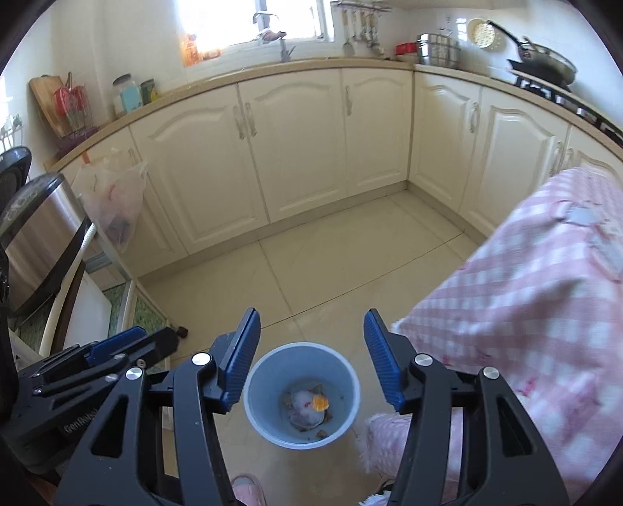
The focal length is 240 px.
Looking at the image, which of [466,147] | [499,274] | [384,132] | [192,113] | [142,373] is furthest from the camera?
[384,132]

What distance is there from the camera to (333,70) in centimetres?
76.9

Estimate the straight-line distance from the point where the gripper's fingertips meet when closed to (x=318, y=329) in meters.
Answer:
0.731

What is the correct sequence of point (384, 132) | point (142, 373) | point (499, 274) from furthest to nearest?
point (384, 132), point (499, 274), point (142, 373)

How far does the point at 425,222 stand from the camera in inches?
45.69

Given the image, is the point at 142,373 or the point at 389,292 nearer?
the point at 142,373

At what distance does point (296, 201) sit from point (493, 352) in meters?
1.063

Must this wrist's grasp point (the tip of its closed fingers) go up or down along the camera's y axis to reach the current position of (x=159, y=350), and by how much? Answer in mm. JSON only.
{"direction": "down", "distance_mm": 24}

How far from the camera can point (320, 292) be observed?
3.073ft

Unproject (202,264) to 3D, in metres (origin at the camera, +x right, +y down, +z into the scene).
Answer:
(-0.538, 0.059, 1.114)

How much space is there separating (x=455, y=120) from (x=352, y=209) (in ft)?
2.406

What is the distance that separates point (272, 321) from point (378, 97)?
1078 mm

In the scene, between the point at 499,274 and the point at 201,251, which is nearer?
the point at 499,274

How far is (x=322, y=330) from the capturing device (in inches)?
32.18

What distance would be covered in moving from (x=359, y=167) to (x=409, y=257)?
50.5 centimetres

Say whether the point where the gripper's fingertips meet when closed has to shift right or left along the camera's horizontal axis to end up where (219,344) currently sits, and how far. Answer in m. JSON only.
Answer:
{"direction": "left", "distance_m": 0.039}

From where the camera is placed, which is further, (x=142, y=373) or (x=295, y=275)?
(x=295, y=275)

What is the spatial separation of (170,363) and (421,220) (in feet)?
4.390

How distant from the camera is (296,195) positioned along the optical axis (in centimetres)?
110.8

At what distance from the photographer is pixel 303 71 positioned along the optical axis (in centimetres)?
73.6

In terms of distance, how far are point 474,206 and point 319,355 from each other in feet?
3.219

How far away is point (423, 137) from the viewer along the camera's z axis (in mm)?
1058

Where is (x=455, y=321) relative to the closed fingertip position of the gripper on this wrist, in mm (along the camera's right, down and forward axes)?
(153, 36, 87)

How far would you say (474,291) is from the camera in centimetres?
19.2

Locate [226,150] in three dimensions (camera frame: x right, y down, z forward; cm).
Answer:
(-32.8, -39.7, 83.6)

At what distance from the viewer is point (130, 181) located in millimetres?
638

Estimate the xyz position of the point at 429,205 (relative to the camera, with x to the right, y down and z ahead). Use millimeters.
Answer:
(684, -276, 1256)
